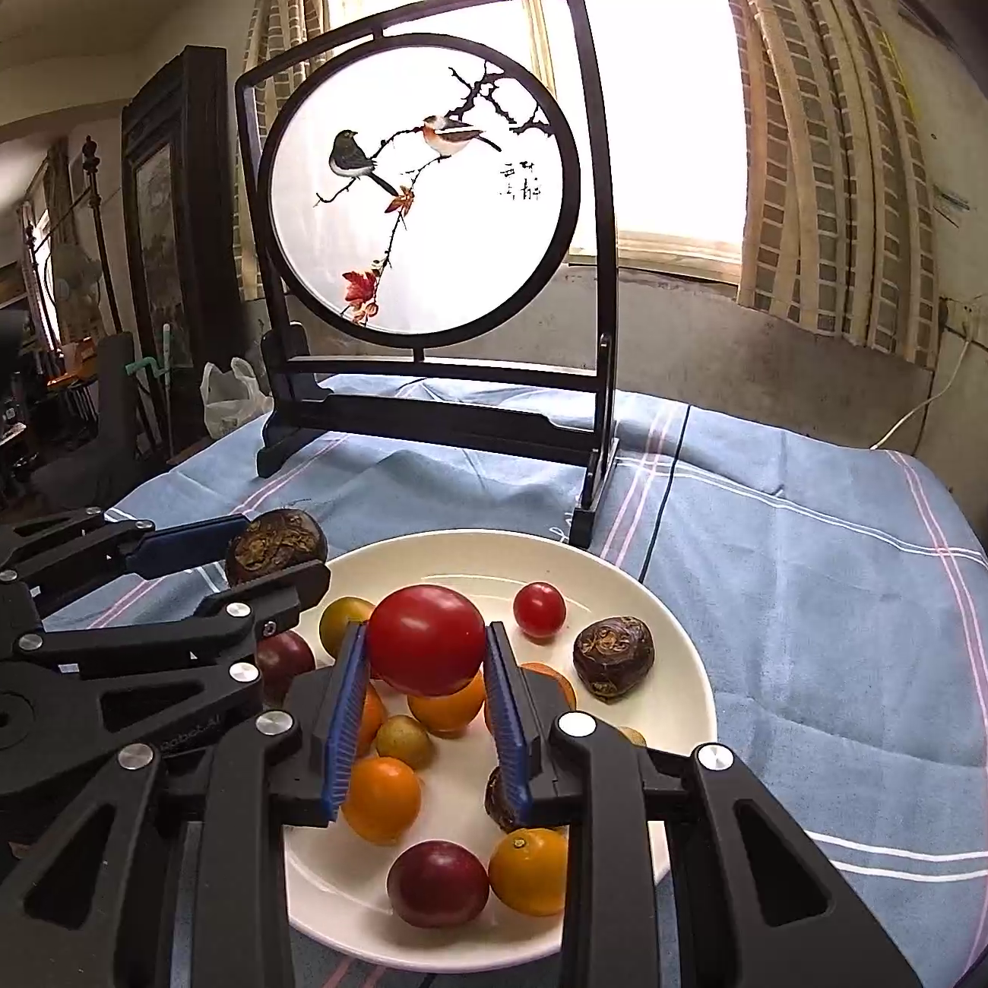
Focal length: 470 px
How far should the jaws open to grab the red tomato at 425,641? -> Approximately 2.9 centimetres.
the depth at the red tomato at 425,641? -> Roughly 10.6 centimetres from the viewpoint.
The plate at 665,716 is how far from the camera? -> It's about 19.5 centimetres away.
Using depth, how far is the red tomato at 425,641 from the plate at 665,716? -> ~16.3 centimetres
